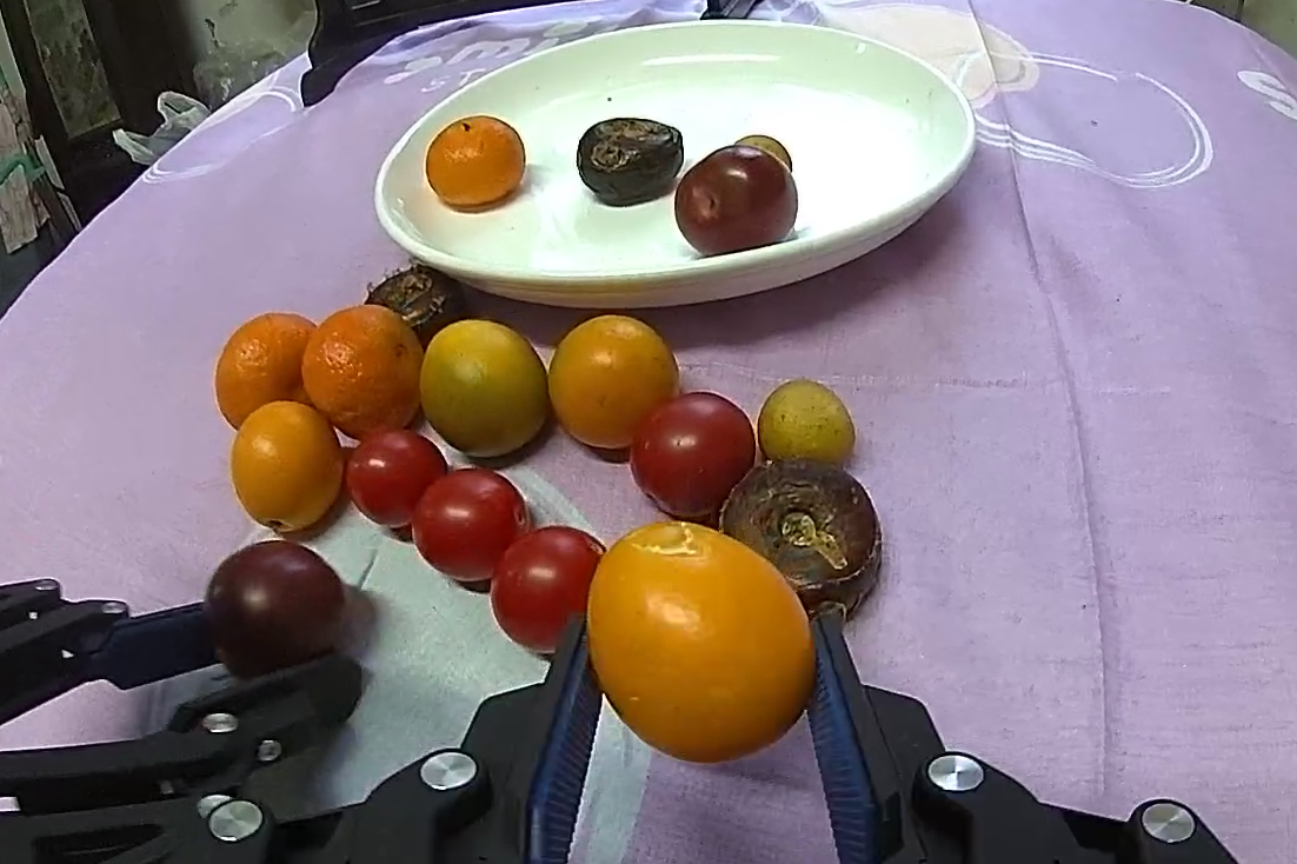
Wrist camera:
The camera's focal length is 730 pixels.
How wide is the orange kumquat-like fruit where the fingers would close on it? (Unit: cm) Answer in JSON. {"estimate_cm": 3.2}
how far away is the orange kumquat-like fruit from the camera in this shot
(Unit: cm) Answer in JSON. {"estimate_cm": 9.8}
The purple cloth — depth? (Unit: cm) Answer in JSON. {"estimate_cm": 19.0}
